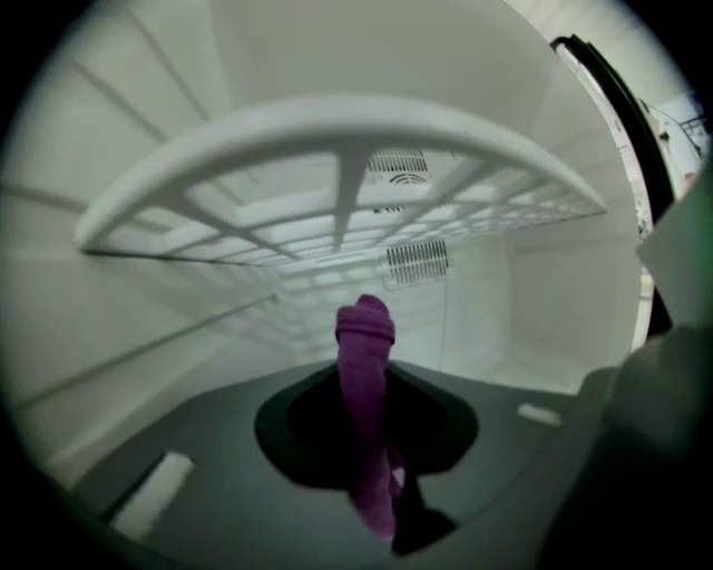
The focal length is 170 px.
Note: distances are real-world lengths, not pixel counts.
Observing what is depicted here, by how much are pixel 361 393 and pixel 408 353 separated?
6.13 inches

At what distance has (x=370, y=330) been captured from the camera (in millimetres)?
83

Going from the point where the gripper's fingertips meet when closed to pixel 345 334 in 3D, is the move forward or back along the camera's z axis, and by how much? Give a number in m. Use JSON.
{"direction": "back", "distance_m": 0.029}

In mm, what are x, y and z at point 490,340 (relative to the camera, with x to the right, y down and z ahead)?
(215, 98, 222)

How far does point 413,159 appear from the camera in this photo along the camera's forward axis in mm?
196

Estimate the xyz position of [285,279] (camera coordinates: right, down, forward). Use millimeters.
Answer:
(-81, 0, 180)

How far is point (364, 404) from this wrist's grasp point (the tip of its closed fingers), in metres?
0.04

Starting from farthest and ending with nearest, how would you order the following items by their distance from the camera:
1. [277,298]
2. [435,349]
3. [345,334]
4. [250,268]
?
[435,349], [277,298], [250,268], [345,334]

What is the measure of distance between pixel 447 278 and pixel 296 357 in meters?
0.21

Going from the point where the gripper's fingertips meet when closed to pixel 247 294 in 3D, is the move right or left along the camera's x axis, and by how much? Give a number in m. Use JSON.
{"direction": "left", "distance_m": 0.085}

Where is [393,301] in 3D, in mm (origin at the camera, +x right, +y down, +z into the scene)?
(44, 26, 202)

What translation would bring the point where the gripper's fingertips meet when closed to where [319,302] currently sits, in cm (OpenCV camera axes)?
(-5.2, -2.8, 7.8)

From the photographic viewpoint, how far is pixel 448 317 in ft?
0.70

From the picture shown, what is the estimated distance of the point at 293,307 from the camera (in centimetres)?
18.2

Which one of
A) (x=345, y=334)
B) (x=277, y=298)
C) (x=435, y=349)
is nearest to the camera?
(x=345, y=334)

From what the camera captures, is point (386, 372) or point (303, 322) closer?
point (386, 372)

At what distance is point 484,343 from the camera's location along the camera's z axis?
220 millimetres

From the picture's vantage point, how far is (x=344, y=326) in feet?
0.27

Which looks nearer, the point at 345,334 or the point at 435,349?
the point at 345,334

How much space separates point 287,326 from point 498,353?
32.7cm

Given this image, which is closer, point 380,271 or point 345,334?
point 345,334

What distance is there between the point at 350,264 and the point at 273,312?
9.7 centimetres

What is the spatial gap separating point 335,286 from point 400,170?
0.551 feet

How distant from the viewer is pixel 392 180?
189 millimetres

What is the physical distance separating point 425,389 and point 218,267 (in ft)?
0.39

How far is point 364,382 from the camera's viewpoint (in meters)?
0.07

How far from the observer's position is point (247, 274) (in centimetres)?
11.2
